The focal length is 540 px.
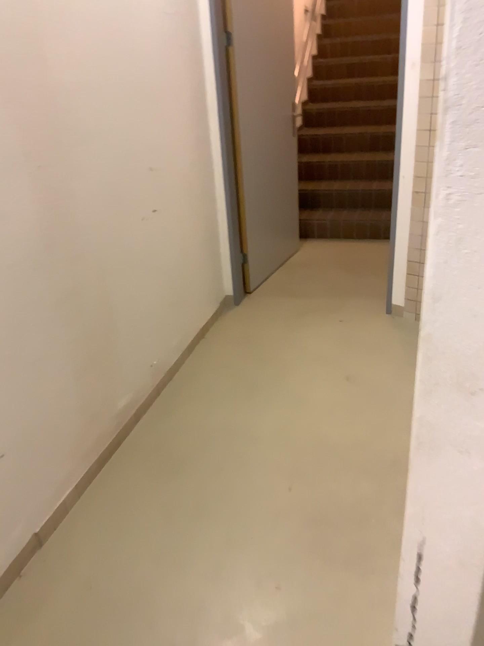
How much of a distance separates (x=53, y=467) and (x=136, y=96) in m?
1.47

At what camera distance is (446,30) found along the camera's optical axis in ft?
1.79

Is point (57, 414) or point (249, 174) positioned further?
point (249, 174)

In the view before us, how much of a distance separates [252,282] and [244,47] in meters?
1.42

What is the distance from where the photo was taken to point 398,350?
275 centimetres

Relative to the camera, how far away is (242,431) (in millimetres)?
2256

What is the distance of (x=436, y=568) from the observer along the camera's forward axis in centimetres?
81

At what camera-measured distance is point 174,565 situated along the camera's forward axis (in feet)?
5.49

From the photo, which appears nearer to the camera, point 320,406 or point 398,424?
point 398,424

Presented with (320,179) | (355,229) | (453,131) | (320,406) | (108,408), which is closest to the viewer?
(453,131)

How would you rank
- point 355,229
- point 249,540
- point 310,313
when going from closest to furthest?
point 249,540, point 310,313, point 355,229

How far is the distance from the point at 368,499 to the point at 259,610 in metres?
0.55

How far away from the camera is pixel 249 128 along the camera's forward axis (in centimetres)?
334

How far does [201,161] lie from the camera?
2973 millimetres

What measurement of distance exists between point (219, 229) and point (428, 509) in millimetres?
2638

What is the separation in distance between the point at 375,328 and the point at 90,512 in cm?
179

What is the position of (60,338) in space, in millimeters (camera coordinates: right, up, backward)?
(-611, -75, -1830)

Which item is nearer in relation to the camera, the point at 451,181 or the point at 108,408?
the point at 451,181

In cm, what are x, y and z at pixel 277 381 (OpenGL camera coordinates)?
(17, -31, -258)

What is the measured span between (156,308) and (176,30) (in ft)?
4.28

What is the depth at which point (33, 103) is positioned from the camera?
5.30ft

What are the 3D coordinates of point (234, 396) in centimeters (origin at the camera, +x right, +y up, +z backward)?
(-3, -37, -249)

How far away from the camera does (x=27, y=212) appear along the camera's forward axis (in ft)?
5.31
